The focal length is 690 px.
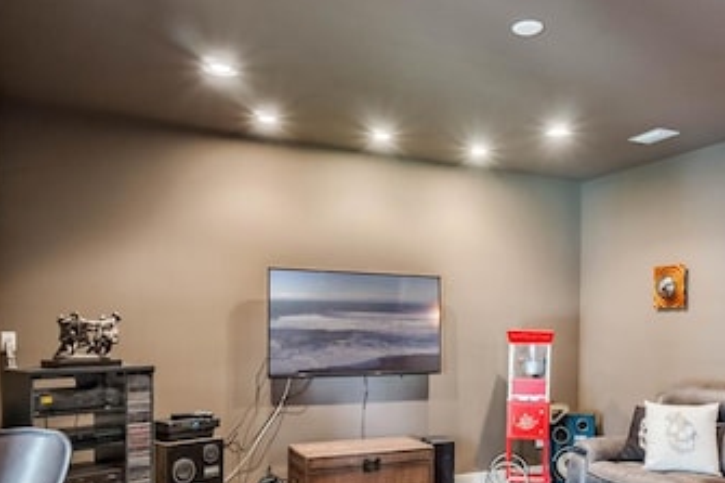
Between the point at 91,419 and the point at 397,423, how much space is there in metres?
2.30

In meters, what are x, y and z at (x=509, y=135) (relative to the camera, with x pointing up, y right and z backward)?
(0.76, 1.08, -4.98)

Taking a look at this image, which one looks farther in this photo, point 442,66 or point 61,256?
point 61,256

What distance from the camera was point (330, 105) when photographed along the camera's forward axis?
4.48 m

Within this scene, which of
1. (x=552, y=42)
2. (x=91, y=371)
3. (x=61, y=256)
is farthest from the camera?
(x=61, y=256)

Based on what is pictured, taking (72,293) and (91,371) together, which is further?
(72,293)

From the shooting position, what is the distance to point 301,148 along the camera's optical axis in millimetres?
5494

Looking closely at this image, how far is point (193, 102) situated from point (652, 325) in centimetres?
382

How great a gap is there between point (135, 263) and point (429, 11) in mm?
2852

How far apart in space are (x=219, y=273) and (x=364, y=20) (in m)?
2.51

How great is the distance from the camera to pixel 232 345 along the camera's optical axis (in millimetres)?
5149

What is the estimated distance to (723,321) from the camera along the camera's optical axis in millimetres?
4751

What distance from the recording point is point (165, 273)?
16.6 ft

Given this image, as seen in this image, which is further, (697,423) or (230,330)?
(230,330)

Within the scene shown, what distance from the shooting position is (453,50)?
11.6 feet

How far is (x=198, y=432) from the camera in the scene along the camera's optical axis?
455cm

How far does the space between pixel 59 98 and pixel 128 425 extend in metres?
2.07

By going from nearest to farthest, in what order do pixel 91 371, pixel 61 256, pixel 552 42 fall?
pixel 552 42 < pixel 91 371 < pixel 61 256

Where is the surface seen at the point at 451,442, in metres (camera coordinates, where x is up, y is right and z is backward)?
(-1.59, 0.70, -5.24)

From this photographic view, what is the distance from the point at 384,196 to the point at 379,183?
109 millimetres

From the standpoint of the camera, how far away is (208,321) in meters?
5.12

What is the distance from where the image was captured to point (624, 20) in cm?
307

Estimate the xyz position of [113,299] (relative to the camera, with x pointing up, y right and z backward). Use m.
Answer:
(-0.42, -1.64, -4.93)
